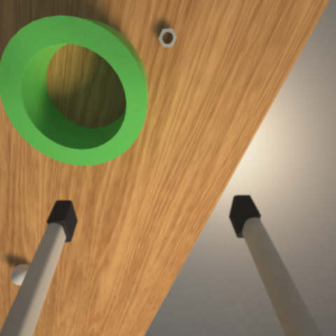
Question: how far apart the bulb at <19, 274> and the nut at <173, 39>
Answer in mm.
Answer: 338 millimeters

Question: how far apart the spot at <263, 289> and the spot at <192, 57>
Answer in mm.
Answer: 1737 millimeters

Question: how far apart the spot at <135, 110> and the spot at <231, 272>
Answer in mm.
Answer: 1526 millimeters

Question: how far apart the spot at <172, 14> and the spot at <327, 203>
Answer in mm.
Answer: 1337 millimeters

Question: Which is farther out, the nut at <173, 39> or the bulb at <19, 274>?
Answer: The bulb

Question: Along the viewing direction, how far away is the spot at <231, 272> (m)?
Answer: 1.476 meters

